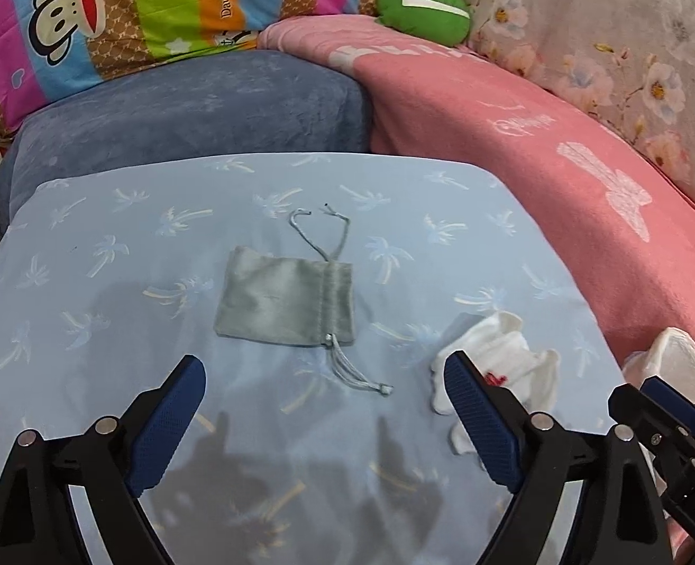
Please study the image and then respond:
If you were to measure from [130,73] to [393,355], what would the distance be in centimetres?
82.1

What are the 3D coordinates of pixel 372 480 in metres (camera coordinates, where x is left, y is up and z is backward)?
(-0.016, -0.117, -0.167)

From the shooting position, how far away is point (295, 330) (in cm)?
21.4

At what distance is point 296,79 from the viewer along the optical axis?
1.832ft

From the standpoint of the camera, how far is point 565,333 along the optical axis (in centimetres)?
25.6

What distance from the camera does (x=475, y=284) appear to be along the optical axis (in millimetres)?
274

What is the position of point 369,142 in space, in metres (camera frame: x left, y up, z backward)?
(-0.054, 0.314, -0.683)

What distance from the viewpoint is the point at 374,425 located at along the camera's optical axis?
7.42 inches

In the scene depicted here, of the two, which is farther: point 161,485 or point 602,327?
point 602,327

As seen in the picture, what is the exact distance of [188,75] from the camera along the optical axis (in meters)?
0.542

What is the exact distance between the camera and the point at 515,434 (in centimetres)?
7.1

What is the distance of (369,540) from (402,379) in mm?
109

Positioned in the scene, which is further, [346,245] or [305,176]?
[305,176]

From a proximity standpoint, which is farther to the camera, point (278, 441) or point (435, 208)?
point (435, 208)

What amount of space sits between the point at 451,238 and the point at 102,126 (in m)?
0.520

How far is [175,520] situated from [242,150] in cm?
51.7

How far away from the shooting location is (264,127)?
50.1 cm

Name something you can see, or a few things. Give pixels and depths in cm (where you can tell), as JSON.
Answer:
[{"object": "light blue palm-print cushion", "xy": [107, 290], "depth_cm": 21.0}, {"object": "green plush", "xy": [424, 5], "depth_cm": 77.2}, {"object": "dark blue cushion", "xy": [191, 105], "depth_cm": 44.1}, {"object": "white-lined bin", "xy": [678, 370]}, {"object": "grey drawstring pouch", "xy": [285, 299], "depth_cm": 22.5}, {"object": "crumpled white sock", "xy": [514, 354], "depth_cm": 21.1}]
